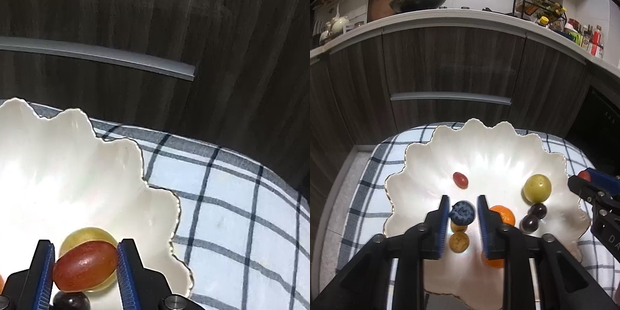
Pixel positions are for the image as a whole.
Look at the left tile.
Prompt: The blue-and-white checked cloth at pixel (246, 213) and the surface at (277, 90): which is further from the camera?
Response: the surface at (277, 90)

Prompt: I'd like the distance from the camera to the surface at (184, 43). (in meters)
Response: ~0.60 m

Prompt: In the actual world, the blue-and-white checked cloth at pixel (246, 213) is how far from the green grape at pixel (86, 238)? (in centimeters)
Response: ~18 cm

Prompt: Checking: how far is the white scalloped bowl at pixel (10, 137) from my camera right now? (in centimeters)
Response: ~25 cm

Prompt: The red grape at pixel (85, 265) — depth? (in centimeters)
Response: ~17 cm

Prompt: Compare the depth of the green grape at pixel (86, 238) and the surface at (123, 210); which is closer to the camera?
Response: the green grape at pixel (86, 238)

